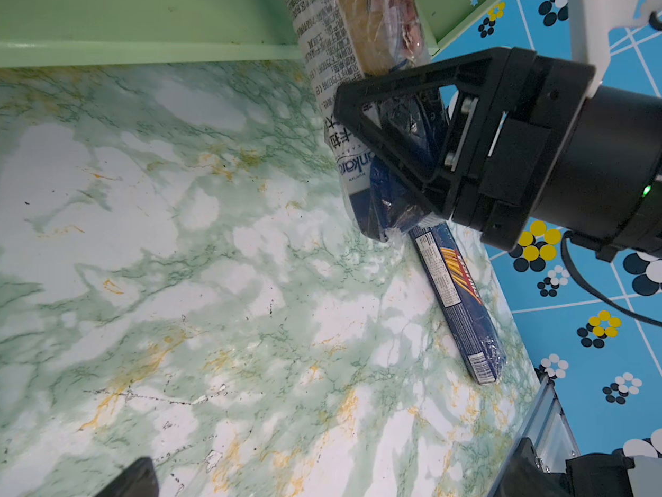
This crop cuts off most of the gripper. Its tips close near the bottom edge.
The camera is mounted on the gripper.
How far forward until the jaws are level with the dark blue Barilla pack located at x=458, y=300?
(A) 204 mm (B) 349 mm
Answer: (B) 349 mm
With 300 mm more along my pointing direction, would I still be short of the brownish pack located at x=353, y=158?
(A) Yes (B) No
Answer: (B) No
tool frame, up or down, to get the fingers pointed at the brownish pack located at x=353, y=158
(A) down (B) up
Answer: (B) up
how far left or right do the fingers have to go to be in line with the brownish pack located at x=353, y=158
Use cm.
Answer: 1.7 cm right.
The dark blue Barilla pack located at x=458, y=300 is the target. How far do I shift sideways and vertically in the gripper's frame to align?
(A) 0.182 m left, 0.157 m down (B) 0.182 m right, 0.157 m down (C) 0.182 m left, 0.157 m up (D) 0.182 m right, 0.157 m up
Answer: (B) 0.182 m right, 0.157 m down
